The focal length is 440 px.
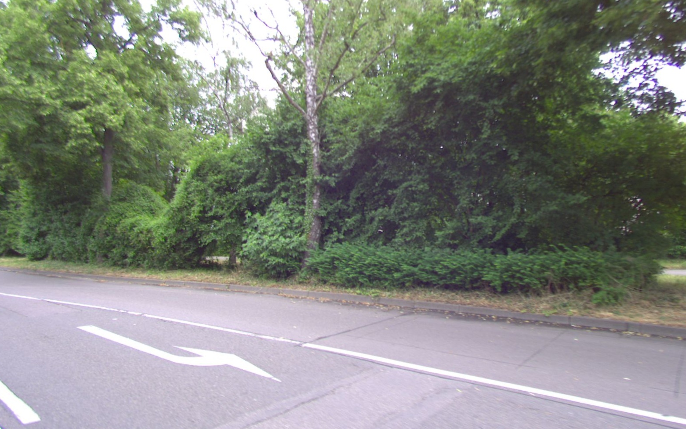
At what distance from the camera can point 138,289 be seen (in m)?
13.5

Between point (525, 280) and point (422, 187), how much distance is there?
296 centimetres

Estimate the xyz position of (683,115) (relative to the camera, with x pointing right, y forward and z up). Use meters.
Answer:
(6.00, 7.55, 1.69)

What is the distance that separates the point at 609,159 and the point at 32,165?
17124mm

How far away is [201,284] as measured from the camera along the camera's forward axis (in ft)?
44.1

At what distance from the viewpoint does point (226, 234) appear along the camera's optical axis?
13.9 metres

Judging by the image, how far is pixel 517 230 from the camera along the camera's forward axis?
9488 millimetres

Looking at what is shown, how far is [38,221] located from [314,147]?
58.6 feet

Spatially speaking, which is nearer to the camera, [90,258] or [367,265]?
[367,265]

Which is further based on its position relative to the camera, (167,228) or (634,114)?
(167,228)

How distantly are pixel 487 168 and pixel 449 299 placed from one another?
2.85 metres

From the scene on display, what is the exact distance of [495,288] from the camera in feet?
30.0

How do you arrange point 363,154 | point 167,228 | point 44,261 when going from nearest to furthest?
1. point 363,154
2. point 167,228
3. point 44,261

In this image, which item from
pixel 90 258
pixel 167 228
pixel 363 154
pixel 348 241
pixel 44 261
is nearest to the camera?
pixel 363 154

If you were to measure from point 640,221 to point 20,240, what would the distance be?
30490 millimetres

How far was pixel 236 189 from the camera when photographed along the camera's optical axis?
14591mm

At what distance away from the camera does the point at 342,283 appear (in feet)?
35.2

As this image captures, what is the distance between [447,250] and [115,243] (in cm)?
1392

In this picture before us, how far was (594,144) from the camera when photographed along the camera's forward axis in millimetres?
8154

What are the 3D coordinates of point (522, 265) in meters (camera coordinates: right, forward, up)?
(3.37, 8.05, -0.93)

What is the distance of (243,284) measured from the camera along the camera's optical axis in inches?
496

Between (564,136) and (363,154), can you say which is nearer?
(564,136)

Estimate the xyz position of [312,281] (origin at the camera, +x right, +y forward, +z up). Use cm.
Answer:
(-77, 1132, -168)
